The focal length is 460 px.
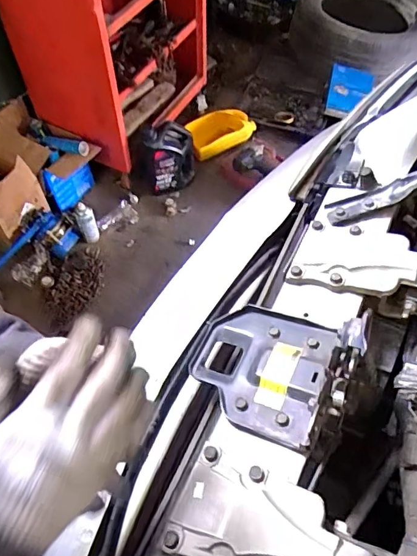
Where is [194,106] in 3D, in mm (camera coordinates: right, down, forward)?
(-70, -846, 2251)

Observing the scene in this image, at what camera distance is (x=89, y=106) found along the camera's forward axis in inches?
65.80

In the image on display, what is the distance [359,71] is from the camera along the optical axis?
213.3cm

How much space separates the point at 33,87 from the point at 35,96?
33 mm

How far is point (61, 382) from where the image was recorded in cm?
33.3

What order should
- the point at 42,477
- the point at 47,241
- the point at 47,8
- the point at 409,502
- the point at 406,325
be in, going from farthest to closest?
the point at 47,241 > the point at 47,8 > the point at 406,325 > the point at 409,502 > the point at 42,477

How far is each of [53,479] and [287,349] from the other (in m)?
0.329

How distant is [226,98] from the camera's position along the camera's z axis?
2.613m

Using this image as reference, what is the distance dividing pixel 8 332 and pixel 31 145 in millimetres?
1571

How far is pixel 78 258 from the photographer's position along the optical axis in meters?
1.779

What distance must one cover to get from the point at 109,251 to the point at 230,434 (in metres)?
1.385

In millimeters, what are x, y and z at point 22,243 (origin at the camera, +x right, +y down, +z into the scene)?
(-709, -132, 1709)

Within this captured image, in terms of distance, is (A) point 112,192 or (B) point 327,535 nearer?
(B) point 327,535

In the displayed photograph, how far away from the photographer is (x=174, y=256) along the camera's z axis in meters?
1.819

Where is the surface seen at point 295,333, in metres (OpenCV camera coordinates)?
(0.110, 0.070, 0.588)

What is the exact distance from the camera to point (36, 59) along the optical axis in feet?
5.386

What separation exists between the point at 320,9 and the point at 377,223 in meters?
2.155

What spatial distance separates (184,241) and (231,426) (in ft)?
4.503

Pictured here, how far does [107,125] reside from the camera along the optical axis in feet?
5.567

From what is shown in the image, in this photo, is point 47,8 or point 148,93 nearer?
point 47,8

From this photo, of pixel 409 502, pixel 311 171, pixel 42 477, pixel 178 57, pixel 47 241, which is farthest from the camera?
pixel 178 57

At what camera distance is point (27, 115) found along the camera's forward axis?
5.968 feet

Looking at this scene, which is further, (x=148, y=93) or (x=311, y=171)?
(x=148, y=93)
